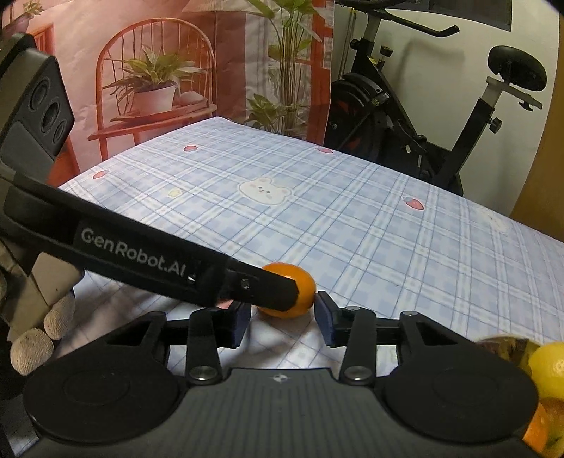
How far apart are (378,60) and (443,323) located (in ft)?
3.57

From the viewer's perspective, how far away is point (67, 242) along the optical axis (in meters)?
0.05

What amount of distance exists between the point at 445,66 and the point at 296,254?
119.2 centimetres

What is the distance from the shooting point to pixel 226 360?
0.15 metres

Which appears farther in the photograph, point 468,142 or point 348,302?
point 468,142

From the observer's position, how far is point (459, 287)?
0.19m

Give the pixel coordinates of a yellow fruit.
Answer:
(548, 366)

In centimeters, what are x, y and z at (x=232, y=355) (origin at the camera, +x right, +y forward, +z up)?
(-2.9, 15.1, -7.7)

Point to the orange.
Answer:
[298,282]

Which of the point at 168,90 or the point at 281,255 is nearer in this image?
the point at 281,255

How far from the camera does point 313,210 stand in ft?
0.90

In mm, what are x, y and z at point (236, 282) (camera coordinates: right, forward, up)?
(-16, 93, -18)

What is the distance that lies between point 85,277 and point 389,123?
43.87 inches

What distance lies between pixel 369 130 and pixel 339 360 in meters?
1.06

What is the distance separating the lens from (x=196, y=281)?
8.0cm

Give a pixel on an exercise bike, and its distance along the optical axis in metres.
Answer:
(392, 112), 0.897 metres

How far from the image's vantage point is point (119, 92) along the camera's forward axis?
0.63 meters

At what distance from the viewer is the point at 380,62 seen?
0.85 meters

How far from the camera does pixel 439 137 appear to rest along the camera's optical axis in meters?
1.00

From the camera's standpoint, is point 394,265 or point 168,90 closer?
point 394,265
